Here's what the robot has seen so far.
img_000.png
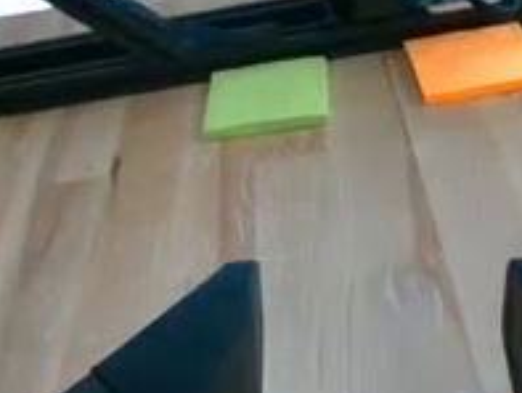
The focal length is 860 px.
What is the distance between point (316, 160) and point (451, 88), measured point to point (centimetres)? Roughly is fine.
about 9 cm

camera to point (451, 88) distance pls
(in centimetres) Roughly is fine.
about 49 cm

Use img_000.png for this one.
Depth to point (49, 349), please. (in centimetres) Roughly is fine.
about 39 cm

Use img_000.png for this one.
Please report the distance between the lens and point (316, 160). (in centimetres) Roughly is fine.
about 47 cm

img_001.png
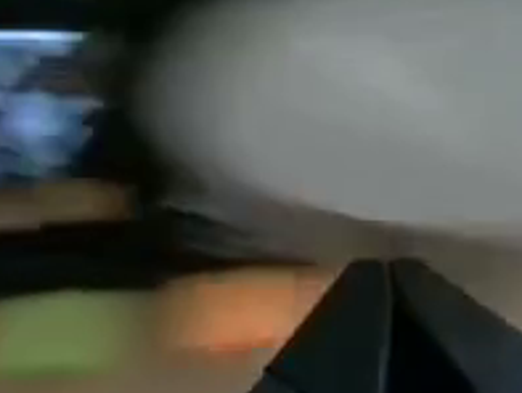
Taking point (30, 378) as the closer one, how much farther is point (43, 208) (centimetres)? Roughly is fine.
about 15 cm

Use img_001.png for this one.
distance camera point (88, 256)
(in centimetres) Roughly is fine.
about 62 cm

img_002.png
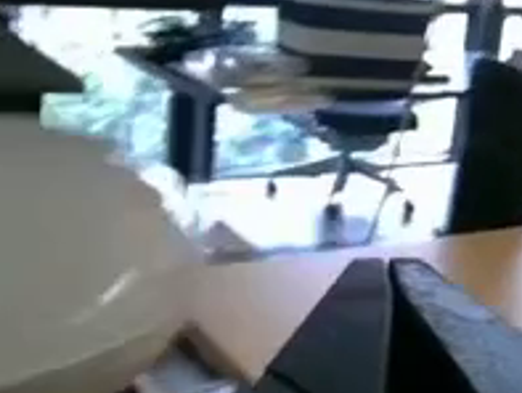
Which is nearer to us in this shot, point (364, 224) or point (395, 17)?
point (395, 17)

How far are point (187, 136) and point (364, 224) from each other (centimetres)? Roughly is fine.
about 95 cm

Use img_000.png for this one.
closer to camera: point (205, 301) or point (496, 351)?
point (205, 301)

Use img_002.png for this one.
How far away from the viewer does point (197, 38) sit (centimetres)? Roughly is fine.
about 254 cm

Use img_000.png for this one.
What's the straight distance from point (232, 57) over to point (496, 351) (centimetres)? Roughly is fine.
about 29 cm

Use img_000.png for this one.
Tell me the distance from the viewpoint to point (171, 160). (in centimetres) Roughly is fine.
about 50 cm

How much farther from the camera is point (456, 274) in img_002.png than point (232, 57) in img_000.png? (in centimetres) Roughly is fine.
46 cm

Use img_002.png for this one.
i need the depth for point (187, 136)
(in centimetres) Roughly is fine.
about 252 cm

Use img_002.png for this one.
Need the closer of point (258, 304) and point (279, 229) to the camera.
point (258, 304)

